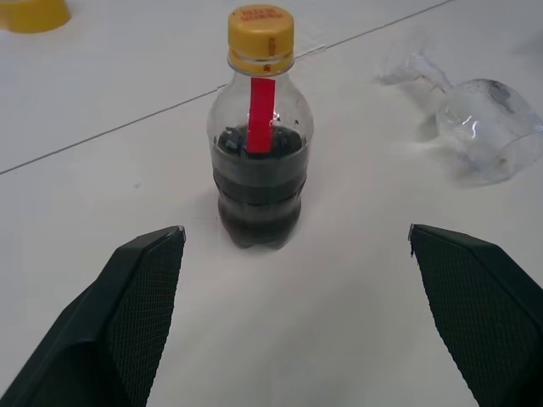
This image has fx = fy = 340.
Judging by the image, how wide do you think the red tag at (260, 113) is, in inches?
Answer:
0.5 in
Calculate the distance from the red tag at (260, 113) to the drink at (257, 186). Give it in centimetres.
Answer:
4.6 cm
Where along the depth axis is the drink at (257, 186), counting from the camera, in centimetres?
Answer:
18.9 cm
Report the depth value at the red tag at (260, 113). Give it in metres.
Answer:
0.156 m
